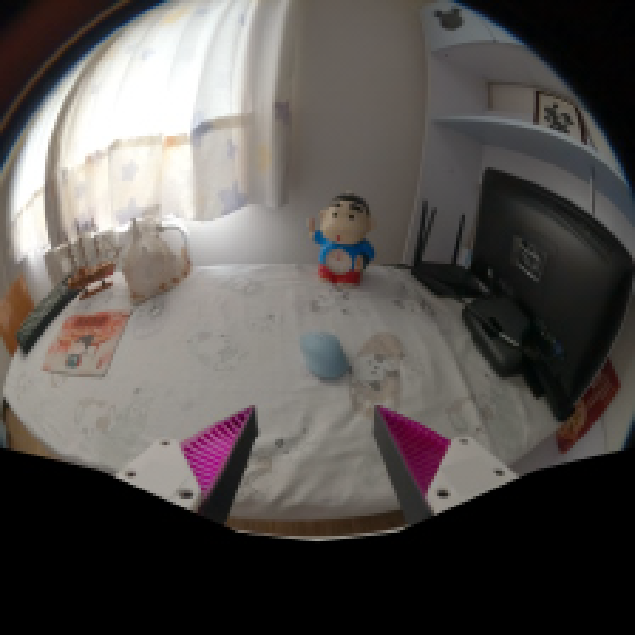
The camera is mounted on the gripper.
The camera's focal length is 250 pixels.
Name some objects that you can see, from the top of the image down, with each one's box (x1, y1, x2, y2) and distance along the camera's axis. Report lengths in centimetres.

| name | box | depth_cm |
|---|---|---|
| cartoon boy figurine | [309, 193, 374, 286] | 49.5 |
| light blue computer mouse | [300, 332, 349, 380] | 37.9 |

